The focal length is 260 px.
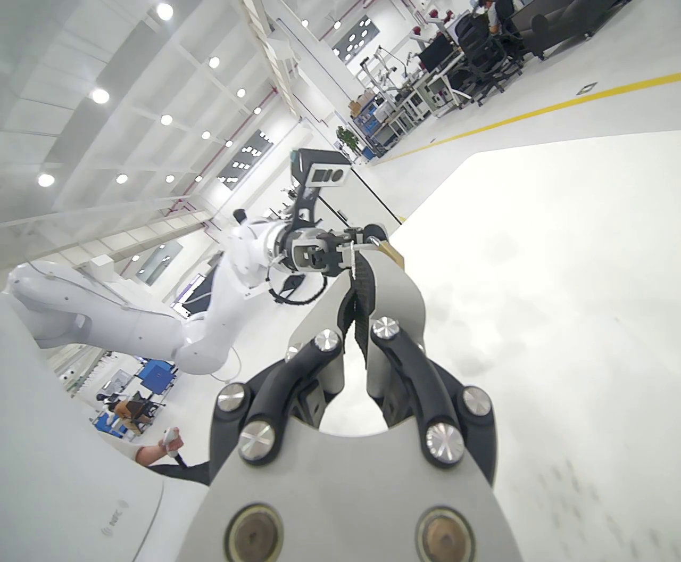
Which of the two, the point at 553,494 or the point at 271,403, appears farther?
the point at 553,494

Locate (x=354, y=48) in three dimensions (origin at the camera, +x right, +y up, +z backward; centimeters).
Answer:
(28.5, 515.3, -575.3)

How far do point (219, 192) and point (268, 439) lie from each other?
7553 millimetres

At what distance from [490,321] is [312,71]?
22.051 ft

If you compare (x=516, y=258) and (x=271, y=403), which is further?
(x=516, y=258)

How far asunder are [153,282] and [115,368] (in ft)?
6.98

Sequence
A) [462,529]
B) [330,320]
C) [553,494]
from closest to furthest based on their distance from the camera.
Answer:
[462,529], [330,320], [553,494]

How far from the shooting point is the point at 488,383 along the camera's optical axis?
0.803ft

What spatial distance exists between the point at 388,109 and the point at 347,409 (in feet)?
21.97

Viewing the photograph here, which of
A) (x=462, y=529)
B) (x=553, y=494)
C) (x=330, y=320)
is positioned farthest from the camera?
(x=553, y=494)

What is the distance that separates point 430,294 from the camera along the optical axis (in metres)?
0.41

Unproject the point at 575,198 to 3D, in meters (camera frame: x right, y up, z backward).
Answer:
(0.288, 0.085, -0.300)

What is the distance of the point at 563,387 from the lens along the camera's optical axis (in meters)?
0.19

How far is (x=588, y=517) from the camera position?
132 mm

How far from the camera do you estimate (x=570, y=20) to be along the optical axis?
239.0 cm

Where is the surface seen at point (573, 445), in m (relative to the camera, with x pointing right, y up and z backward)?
(0.163, -0.126, -0.164)

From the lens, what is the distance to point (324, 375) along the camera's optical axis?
9.2 centimetres

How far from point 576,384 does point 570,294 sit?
91 millimetres

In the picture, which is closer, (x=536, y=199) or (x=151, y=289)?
(x=536, y=199)

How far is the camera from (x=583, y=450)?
0.517 ft

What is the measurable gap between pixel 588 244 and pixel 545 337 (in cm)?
11.4

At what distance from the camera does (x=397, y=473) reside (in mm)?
57

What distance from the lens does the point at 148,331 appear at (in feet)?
1.58
